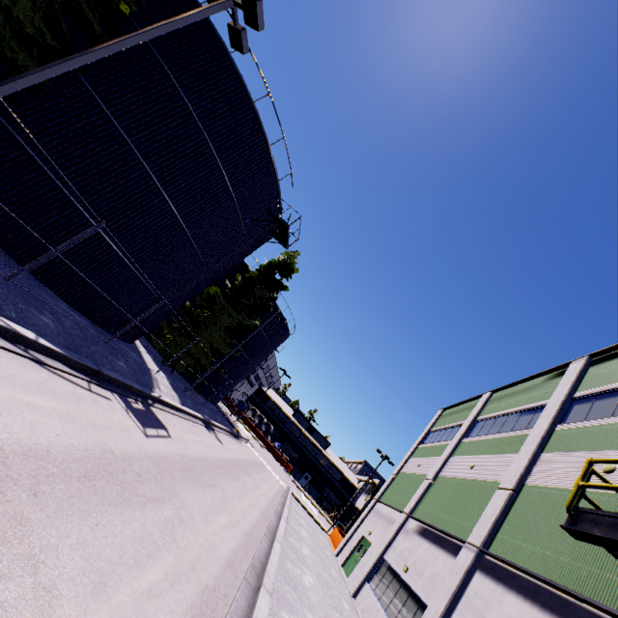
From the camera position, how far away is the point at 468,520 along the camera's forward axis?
1304cm

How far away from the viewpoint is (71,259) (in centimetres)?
1265

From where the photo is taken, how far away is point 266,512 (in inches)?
609

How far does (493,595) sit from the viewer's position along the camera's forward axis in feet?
30.4

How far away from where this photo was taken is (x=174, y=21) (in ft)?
27.6

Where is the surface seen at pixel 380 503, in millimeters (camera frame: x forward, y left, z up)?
(24328, -5664, -15319)

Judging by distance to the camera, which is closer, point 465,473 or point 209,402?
point 465,473

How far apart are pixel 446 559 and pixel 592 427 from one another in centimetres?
754

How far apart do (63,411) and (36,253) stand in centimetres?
881

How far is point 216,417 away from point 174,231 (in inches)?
802

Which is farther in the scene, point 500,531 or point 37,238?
point 37,238

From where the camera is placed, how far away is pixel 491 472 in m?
14.4

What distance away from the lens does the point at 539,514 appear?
33.2 feet

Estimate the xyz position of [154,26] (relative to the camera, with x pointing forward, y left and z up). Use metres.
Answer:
(8.22, 4.12, 7.51)

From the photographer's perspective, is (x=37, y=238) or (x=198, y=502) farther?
(x=37, y=238)

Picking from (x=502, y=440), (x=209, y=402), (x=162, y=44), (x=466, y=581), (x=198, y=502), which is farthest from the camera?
(x=209, y=402)

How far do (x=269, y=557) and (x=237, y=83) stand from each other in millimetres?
18981

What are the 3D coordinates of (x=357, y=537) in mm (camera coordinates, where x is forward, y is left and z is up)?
(23000, -3630, -16998)

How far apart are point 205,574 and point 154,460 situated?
3352mm

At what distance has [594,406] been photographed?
1198 cm

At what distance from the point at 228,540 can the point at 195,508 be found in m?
1.33

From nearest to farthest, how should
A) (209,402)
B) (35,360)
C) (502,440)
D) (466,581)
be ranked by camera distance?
(35,360) → (466,581) → (502,440) → (209,402)

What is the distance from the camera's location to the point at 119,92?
40.0 feet
